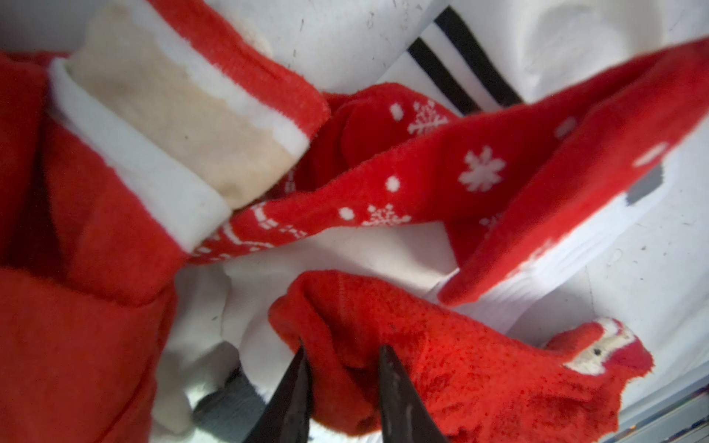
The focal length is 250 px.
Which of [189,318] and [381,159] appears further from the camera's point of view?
[189,318]

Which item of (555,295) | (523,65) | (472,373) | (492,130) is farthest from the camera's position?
(555,295)

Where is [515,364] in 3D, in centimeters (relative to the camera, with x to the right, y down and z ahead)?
(7.5, 6.2, 11.1)

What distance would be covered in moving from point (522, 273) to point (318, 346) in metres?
0.10

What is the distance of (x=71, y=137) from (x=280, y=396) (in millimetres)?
92

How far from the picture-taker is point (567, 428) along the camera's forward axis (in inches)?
5.06

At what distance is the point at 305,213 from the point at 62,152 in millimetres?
74

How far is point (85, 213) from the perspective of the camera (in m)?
0.07

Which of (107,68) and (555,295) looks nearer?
(107,68)

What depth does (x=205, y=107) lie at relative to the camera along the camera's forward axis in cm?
7.8

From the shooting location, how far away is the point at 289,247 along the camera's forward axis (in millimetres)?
103

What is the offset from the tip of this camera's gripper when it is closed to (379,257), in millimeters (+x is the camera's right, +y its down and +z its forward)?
(12, -36, 4)

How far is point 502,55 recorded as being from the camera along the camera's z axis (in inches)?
3.31

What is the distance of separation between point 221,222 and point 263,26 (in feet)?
0.24

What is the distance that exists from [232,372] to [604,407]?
0.19 metres

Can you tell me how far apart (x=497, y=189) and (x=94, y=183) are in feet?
0.37

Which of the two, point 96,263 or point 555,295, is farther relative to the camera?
point 555,295

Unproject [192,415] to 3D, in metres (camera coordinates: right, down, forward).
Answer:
(-0.066, 0.078, 0.105)

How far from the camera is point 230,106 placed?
7.8 centimetres

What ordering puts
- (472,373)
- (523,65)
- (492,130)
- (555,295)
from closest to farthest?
1. (492,130)
2. (523,65)
3. (472,373)
4. (555,295)

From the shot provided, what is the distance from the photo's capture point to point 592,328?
0.13 metres

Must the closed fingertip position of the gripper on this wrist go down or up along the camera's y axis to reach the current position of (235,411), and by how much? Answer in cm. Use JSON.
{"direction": "down", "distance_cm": 2.3}

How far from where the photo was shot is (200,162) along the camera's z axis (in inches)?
2.81

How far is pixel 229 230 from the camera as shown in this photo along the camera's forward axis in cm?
7.4

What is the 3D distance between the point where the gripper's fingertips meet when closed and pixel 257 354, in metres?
0.04

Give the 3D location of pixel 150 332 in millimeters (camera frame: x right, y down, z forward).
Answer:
(-52, 28, 65)

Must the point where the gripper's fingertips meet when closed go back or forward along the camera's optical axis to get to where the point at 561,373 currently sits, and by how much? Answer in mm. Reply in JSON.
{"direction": "forward", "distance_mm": 28}
